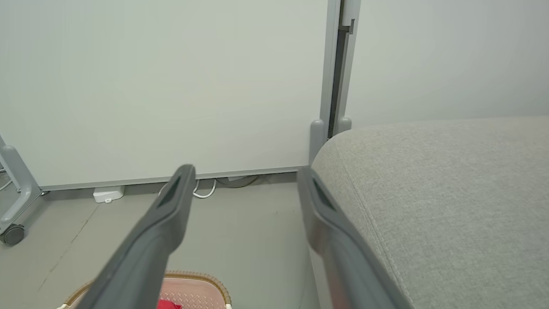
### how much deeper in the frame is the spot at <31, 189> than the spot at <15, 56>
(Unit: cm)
18.8 centimetres

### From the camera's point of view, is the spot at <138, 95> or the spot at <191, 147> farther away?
the spot at <191, 147>

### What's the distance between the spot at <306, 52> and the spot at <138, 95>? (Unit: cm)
46.4 centimetres

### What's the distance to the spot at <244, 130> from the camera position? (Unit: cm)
77.4 centimetres

